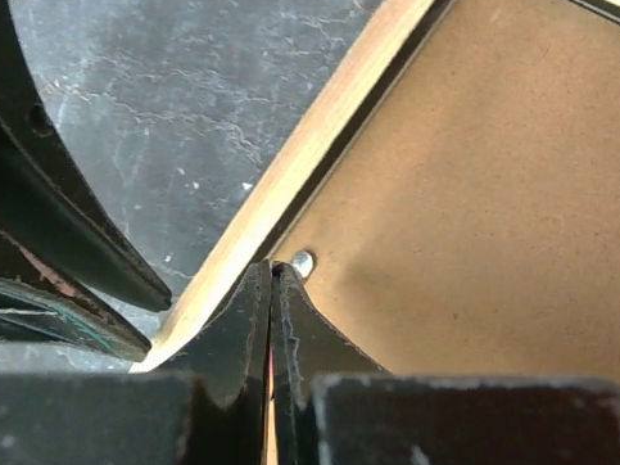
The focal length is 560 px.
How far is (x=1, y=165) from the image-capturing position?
0.15 metres

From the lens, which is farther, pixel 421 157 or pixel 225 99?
pixel 225 99

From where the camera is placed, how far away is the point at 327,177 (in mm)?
180

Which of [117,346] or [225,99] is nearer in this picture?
[117,346]

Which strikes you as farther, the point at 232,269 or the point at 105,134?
the point at 105,134

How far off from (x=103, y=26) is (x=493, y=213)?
0.21 m

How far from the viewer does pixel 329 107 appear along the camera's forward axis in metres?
0.17

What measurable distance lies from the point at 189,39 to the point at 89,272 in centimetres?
11.0

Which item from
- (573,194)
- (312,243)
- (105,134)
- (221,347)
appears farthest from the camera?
(105,134)

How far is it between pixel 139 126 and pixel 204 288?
0.10m

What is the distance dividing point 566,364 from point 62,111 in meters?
0.25

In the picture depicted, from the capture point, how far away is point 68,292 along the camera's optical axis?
6.24 inches

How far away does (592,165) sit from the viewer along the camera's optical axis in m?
0.15

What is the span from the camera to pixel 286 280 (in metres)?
0.13

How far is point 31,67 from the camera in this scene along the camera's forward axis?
11.58 inches

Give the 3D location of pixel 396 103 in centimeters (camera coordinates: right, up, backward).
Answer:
(2.6, 4.0, -17.1)

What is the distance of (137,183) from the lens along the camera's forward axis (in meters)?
0.24

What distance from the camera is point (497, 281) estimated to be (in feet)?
0.52

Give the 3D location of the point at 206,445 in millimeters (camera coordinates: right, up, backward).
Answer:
(-8, -16, -43)

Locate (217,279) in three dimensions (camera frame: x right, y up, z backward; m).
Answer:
(-0.032, -0.016, -0.187)

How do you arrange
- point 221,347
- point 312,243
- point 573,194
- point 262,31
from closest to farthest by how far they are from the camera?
point 221,347 < point 573,194 < point 312,243 < point 262,31

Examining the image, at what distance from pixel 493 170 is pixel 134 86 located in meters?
0.17

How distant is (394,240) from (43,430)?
0.481 feet
